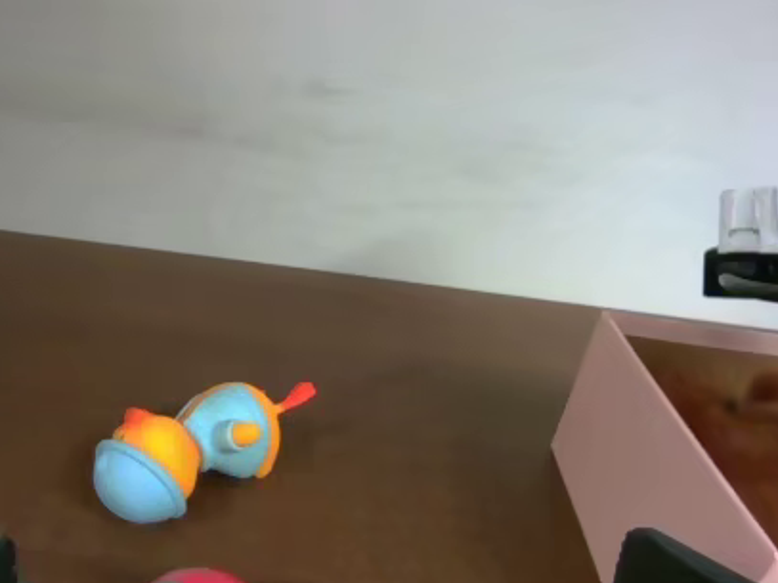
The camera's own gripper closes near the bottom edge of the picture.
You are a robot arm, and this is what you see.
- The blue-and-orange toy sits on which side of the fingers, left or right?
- Easy: left.
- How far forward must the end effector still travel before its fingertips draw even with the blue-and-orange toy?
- 203 millimetres from the fingertips.
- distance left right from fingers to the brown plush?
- Should be 253 millimetres right.
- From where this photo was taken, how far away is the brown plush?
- Estimated at 361 millimetres.
